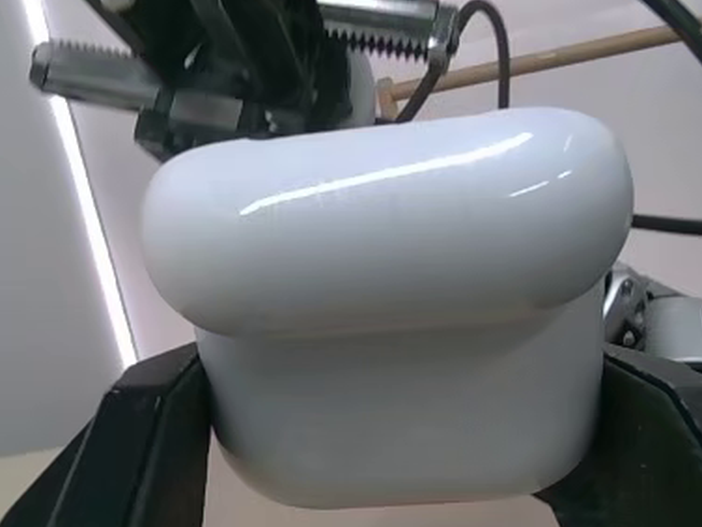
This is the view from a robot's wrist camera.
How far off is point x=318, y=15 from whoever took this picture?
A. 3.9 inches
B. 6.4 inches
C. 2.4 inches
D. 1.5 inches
B. 6.4 inches
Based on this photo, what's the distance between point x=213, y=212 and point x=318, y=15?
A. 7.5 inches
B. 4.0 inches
B. 4.0 inches
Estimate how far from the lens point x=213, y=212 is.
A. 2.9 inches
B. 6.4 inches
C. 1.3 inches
A. 2.9 inches
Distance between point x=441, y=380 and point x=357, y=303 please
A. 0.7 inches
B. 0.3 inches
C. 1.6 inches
A. 0.7 inches
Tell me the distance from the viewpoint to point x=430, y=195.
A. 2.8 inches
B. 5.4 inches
A. 2.8 inches
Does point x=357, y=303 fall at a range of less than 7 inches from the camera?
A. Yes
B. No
A. Yes
